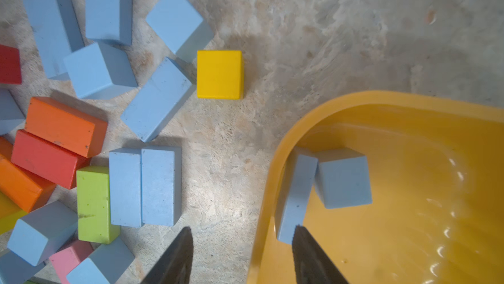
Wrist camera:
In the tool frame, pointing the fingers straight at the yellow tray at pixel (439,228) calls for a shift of 6.0 inches to the right and 1.8 inches down.
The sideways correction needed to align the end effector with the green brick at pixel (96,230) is 5.1 inches to the left.
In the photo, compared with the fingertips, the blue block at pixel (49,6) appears higher.
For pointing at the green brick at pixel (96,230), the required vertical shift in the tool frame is down.
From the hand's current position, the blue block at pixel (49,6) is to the left.
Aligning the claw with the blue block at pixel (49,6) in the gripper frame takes 6.2 inches to the left and 3.9 inches up.
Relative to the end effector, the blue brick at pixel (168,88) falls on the left.
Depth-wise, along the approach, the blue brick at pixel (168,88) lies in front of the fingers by 3.2 inches.
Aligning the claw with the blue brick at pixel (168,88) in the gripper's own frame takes 2.3 inches to the left and 1.7 inches up.
